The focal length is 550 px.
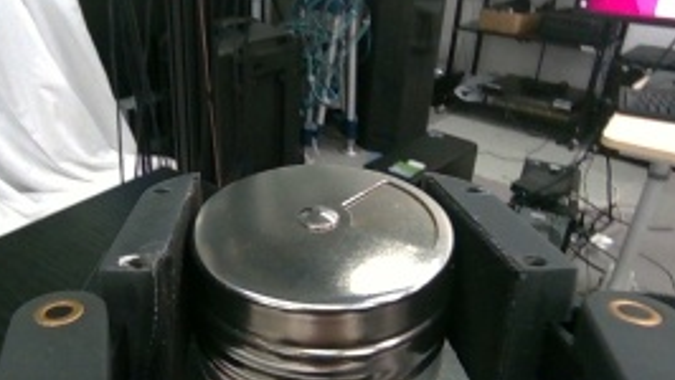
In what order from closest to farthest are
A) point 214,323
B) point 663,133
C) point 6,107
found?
point 214,323
point 663,133
point 6,107

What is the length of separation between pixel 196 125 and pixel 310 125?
3.396ft

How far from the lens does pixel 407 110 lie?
7.861ft

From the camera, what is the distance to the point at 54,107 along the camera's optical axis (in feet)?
5.353

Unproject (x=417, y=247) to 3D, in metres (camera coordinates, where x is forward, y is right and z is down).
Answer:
(0.082, 0.011, 0.008)

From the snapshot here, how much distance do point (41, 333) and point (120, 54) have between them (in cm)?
202.8

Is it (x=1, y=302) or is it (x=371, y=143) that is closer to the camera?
(x=1, y=302)

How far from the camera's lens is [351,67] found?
2.321 m

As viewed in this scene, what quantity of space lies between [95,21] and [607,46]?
220.4 centimetres

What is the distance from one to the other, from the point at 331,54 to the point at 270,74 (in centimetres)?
37.0

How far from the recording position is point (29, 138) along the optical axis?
1.627 m

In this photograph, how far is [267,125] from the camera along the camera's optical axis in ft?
6.781

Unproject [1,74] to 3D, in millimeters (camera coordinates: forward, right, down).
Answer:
(1535, -1012, -350)

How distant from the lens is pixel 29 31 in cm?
153.0

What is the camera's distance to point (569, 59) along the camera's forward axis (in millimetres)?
2891

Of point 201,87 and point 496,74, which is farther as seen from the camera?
point 496,74

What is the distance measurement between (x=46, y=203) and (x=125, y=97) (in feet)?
1.706

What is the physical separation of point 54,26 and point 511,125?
2.178 m

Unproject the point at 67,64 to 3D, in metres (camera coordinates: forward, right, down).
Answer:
(1.654, -0.860, -0.402)

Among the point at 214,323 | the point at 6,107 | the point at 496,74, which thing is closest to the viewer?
the point at 214,323

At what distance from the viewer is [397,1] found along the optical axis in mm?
2216

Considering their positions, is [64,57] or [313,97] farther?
[313,97]

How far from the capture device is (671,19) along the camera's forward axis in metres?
1.304
